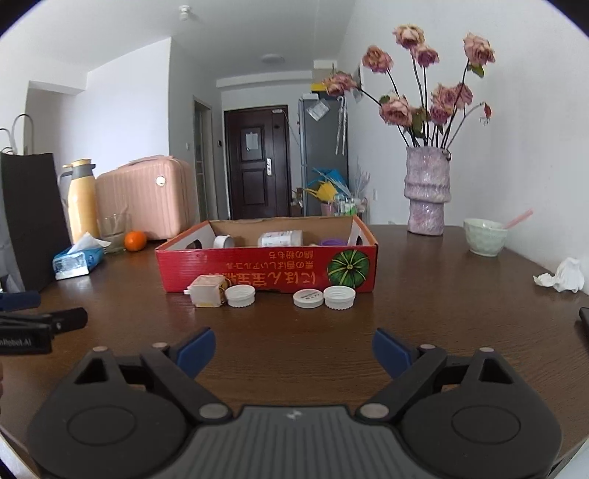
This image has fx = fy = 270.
Camera-to-spot at pixel [313, 53] range?
A. 4732 mm B. 7841 mm C. 2855 mm D. 12993 mm
Answer: C
closer one? the spot at pixel [394, 280] / the spot at pixel [221, 392]
A. the spot at pixel [394, 280] B. the spot at pixel [221, 392]
Answer: B
distance the spot at pixel [314, 379] and the spot at pixel [145, 77]
A. 7110 mm B. 3403 mm C. 14858 mm D. 1628 mm
Answer: B
how far apart the spot at pixel [394, 280] and the spot at pixel [221, 392]
A. 307 mm B. 1013 mm C. 558 mm
Answer: A
How far back from the spot at pixel [439, 311] is the spot at pixel [247, 61] along the optical axis?
A. 4851 mm B. 2855 mm
Answer: B
I'd like the distance from the camera to the spot at pixel [314, 379].
A. 434 mm B. 221 mm C. 1679 mm D. 854 mm
Answer: B
Is the separation between the spot at pixel [145, 77] and the camera under 5000 mm?
A. Yes B. No
Answer: A
